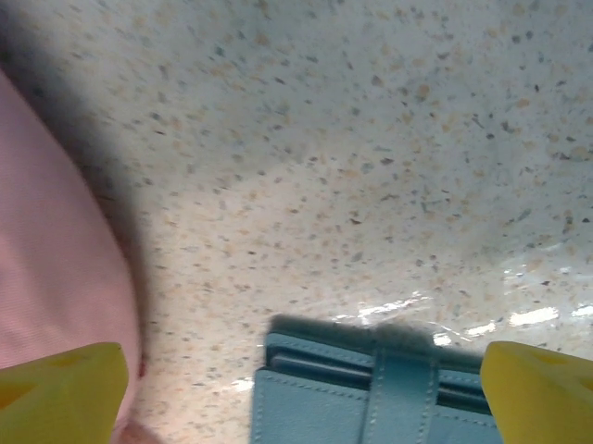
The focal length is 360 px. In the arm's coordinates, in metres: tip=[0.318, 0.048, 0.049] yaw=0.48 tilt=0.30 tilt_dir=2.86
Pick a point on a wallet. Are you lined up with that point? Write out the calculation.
Wallet: pixel (321, 392)
Spot straight below the gripper: (328, 291)
Gap right in the image: about 0.000 m
Gap up in the image: about -0.037 m
Image right, in the arm's axes = (cos(yaw), sin(yaw)) = (cos(0.48), sin(0.48)) = (0.887, 0.462)
Image up, in the arm's axes = (-sin(yaw), cos(yaw)) = (-0.462, 0.887)
Move = gap right * image right + gap up * image up = 0.000 * (0.887, 0.462) + (-0.037) * (-0.462, 0.887) = (0.017, -0.033) m
Goal = tip + move = (0.318, 0.048) + (0.017, -0.033) = (0.335, 0.015) m
Length of the move = sqrt(0.017^2 + (-0.033)^2) = 0.037 m
Lined up (within 0.02 m)? 0.037 >= 0.02, so no
